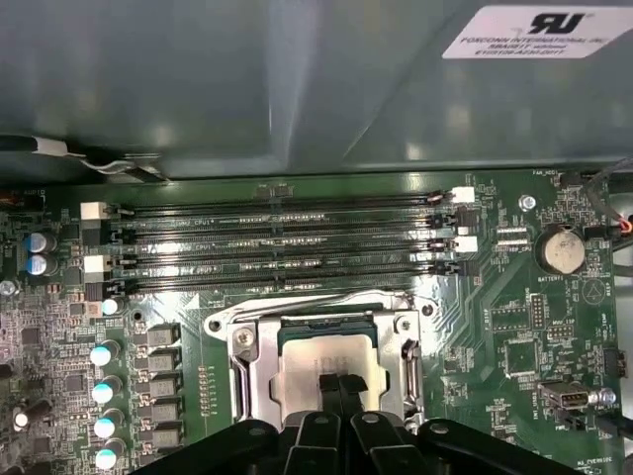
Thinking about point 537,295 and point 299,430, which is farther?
point 537,295

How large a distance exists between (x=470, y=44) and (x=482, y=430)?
0.17 m

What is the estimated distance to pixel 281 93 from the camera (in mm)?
93

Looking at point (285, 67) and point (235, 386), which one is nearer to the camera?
point (285, 67)

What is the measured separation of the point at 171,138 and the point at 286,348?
93 millimetres

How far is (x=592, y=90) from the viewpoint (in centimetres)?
9.7

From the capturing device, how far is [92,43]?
0.235ft

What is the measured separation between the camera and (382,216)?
0.17m

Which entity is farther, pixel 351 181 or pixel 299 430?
pixel 351 181

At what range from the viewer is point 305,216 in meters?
0.17

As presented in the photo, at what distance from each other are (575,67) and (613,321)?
159mm

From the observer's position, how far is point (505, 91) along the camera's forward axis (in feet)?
0.31

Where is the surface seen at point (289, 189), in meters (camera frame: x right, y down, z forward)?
(-0.011, -0.023, 0.172)

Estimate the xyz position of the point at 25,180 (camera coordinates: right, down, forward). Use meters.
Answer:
(-0.115, -0.024, 0.154)

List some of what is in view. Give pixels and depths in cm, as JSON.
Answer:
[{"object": "cpu", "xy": [316, 365], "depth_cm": 16.5}, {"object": "cover", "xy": [401, 371], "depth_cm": 17.0}]

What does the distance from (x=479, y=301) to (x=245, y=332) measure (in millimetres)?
107

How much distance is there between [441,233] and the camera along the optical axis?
0.17 meters

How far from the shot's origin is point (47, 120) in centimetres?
10.6
